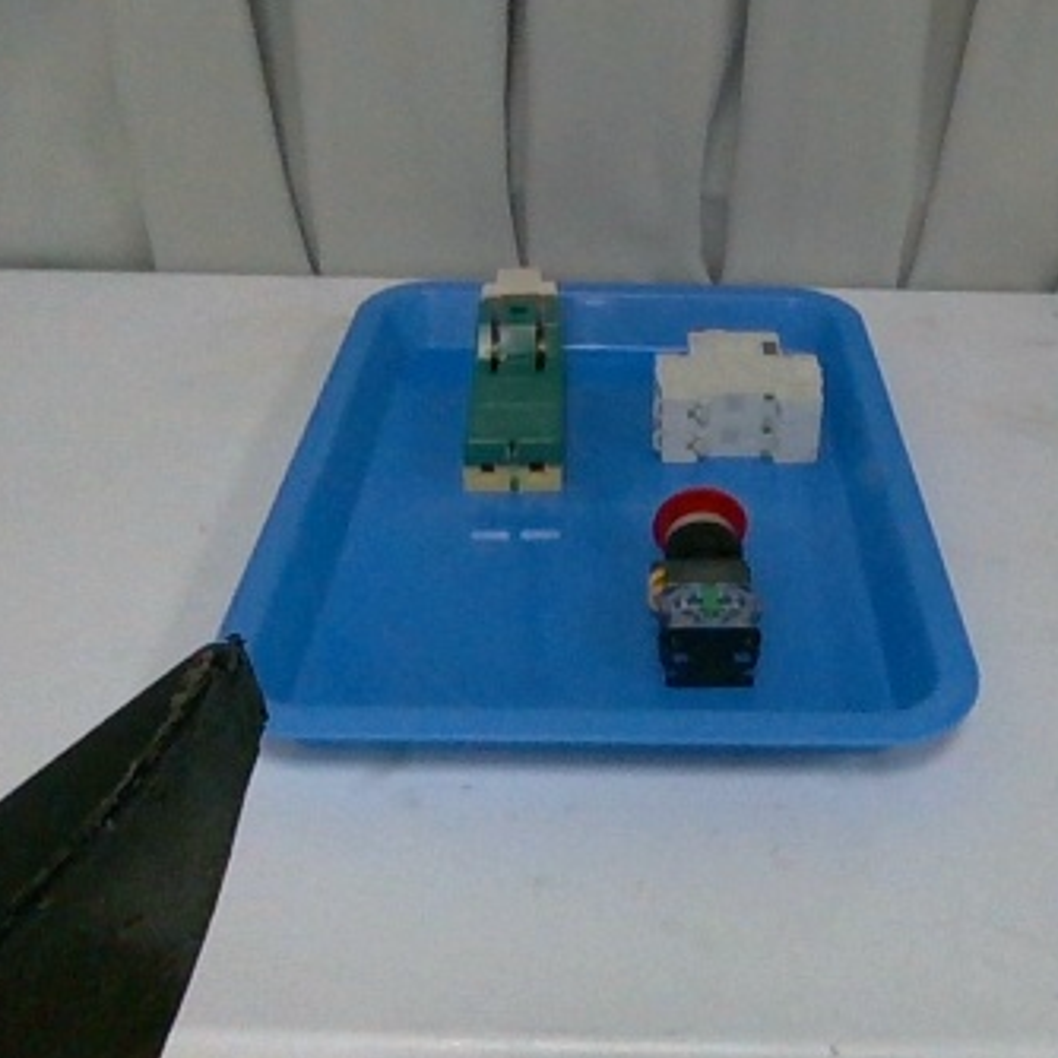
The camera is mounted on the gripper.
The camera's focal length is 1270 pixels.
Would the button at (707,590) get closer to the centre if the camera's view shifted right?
Yes.
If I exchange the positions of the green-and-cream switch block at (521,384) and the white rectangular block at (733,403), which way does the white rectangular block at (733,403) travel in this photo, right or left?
Left.
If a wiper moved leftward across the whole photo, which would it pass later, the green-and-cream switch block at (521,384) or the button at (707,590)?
The green-and-cream switch block.
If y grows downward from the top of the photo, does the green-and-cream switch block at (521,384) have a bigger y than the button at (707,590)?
No.
